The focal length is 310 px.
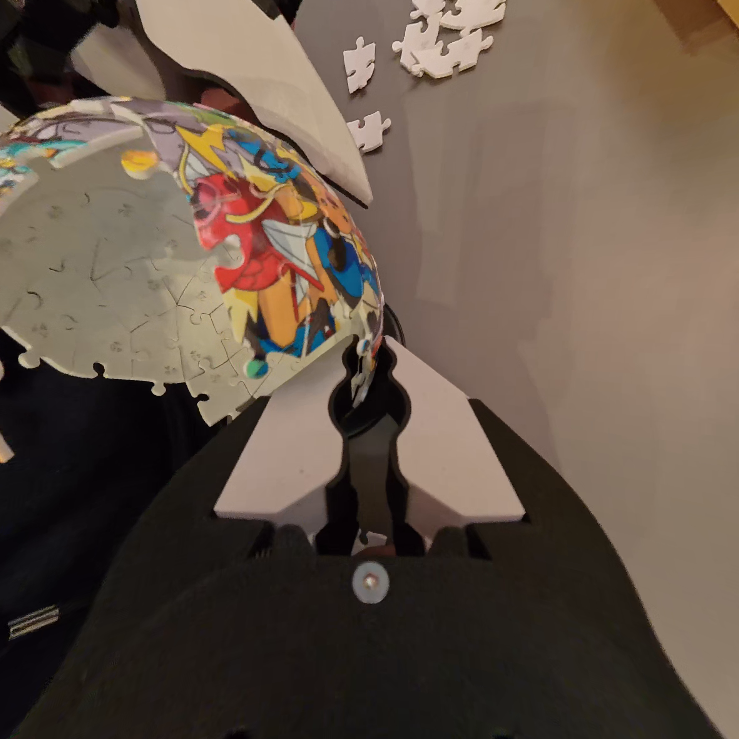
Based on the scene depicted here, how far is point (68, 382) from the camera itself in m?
0.209

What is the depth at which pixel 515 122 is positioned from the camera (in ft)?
0.521

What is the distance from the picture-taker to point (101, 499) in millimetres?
195

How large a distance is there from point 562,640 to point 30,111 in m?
0.219

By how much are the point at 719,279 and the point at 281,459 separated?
0.527 ft

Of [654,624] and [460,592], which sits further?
[654,624]

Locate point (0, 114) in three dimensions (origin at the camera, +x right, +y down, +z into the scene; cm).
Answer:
(-13.2, -9.1, 11.1)

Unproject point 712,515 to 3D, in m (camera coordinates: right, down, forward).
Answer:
(0.111, 0.048, 0.101)

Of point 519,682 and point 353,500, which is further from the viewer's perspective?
point 353,500

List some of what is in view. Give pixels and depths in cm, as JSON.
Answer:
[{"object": "part-built puzzle ball", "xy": [288, 248], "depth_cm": 8.0}, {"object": "grey table", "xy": [560, 280], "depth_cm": 13.5}]

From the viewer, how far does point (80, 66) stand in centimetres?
11.6

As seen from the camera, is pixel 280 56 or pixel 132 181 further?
pixel 280 56

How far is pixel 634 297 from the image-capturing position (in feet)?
0.400

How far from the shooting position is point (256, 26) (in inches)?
3.61

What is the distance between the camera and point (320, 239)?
8.8 cm

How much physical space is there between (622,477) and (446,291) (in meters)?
0.105

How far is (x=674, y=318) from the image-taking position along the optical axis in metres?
0.115

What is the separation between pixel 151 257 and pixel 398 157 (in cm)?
15.5
